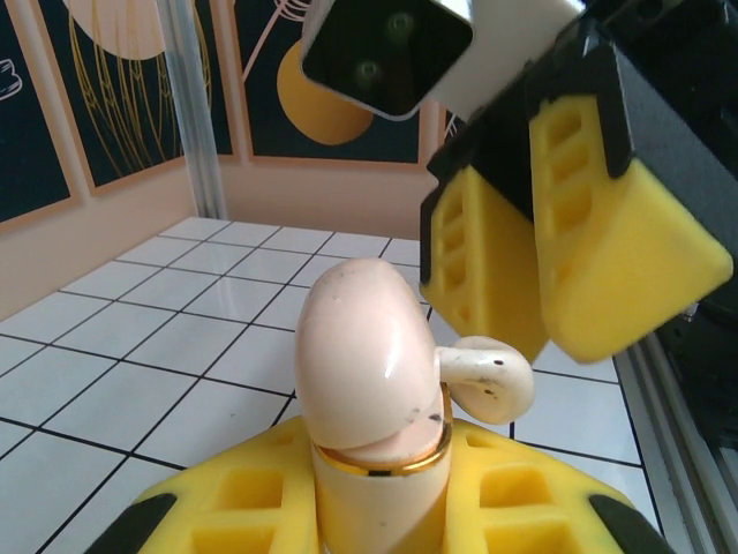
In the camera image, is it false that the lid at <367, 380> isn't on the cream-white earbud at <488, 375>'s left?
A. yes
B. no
A
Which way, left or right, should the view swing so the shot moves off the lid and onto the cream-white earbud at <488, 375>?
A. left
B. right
B
